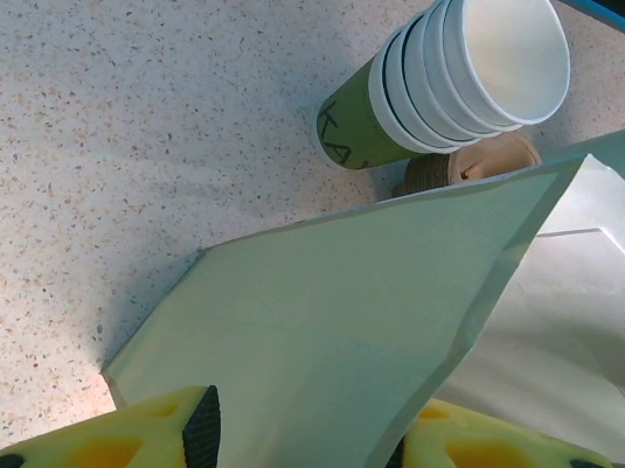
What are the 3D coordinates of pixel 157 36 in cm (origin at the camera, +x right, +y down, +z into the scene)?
(-11.3, -14.4, 32.7)

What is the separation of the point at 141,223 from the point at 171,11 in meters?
0.16

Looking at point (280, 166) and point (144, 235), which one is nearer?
point (144, 235)

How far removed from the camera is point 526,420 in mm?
212

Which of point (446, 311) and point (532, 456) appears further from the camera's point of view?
point (446, 311)

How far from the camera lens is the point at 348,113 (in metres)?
0.32

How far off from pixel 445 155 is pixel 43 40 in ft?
0.93

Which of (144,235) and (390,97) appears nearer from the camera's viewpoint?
(390,97)

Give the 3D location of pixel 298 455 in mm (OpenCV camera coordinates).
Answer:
(-3, 47, 95)

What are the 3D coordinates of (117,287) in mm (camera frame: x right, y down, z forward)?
(-130, 36, 294)

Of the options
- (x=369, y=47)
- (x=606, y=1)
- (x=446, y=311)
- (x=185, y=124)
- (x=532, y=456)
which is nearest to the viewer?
(x=532, y=456)

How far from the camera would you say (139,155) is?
31.1cm

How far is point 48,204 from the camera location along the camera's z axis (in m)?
0.28

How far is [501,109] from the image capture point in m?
0.24

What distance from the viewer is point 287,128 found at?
0.37 metres

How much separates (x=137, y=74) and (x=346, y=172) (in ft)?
0.60

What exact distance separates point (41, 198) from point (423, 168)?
26.6cm

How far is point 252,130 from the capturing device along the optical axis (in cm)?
35.8

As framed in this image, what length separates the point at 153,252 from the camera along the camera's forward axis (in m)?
0.31

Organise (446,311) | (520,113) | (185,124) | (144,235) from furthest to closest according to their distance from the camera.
(185,124) > (144,235) > (520,113) > (446,311)

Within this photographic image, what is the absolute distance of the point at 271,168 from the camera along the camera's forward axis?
36.2 cm

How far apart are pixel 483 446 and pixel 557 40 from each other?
10.81 inches

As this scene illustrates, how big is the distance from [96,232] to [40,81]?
104mm
